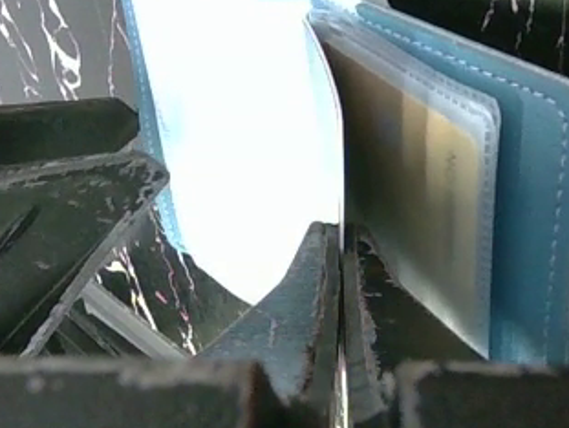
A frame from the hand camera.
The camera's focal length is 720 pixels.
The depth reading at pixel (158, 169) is 8 inches.
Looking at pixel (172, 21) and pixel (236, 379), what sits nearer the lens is pixel (236, 379).
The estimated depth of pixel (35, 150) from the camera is 9 inches.
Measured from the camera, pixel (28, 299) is 8 inches away.
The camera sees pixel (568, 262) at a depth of 4 inches.
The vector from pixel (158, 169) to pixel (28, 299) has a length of 2 inches.
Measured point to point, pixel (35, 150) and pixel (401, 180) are 6 inches apart.
